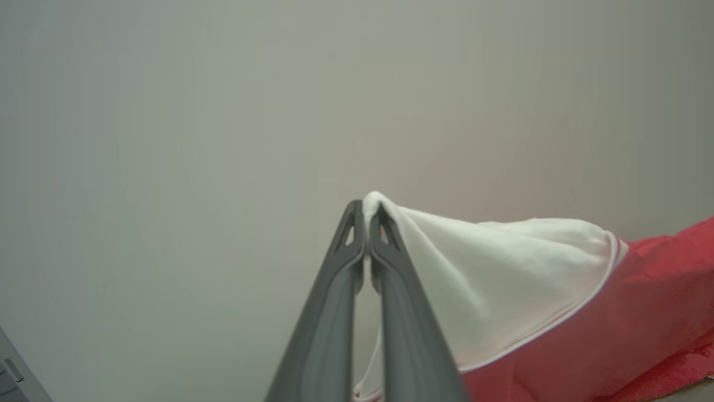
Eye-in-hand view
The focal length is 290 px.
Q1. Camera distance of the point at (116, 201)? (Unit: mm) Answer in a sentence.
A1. The range from the camera to the point at (116, 201) is 277 mm.

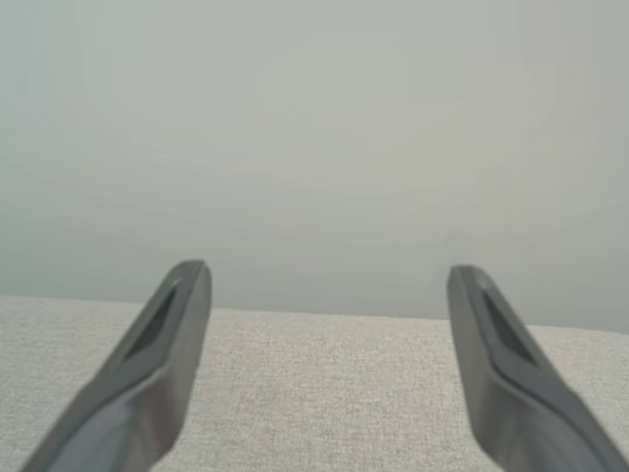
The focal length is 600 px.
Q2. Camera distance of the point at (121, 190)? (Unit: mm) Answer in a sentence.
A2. The range from the camera to the point at (121, 190) is 646 mm.

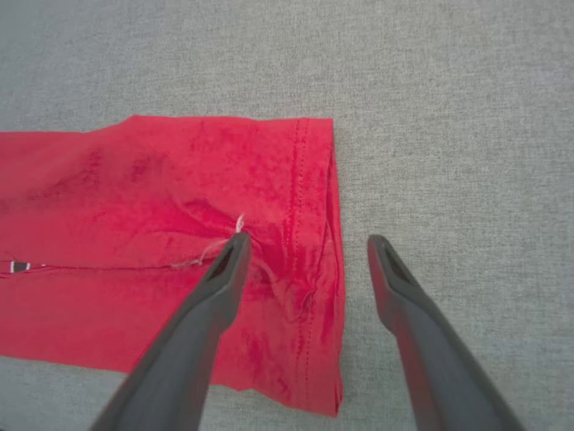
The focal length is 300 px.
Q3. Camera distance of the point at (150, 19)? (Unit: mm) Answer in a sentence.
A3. The range from the camera to the point at (150, 19) is 207 mm.

